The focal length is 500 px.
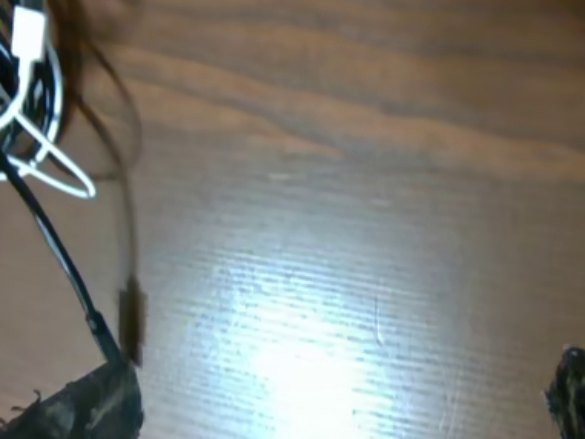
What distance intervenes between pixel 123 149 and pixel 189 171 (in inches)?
1.35

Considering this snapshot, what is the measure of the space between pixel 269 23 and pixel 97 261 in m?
0.144

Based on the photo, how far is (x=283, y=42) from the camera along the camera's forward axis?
212 millimetres

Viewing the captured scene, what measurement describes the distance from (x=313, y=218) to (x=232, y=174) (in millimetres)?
42

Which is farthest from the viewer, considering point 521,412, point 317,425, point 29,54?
point 317,425

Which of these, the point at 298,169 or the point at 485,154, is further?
the point at 298,169

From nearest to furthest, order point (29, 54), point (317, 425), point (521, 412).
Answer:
1. point (29, 54)
2. point (521, 412)
3. point (317, 425)

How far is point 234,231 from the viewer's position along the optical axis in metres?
0.236

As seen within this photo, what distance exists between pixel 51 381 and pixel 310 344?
0.497 feet

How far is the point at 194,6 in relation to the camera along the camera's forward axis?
21.9 centimetres

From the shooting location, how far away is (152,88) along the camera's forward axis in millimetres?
232

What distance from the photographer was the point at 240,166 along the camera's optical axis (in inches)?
9.00

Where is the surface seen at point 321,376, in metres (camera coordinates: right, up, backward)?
(0.014, -0.076, -0.239)

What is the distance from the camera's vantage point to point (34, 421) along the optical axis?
0.076 meters

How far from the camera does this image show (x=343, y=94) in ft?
0.688

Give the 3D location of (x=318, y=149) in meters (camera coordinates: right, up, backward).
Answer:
(0.012, 0.030, -0.217)

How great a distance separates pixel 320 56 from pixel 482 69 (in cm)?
6.6

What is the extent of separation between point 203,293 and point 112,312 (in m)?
0.053

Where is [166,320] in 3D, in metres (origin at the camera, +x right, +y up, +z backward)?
(-0.063, -0.051, -0.256)

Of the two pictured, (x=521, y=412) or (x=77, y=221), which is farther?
(x=77, y=221)

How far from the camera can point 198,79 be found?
0.740 ft

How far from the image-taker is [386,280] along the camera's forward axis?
0.221m

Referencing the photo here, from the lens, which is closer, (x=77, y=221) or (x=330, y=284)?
(x=330, y=284)
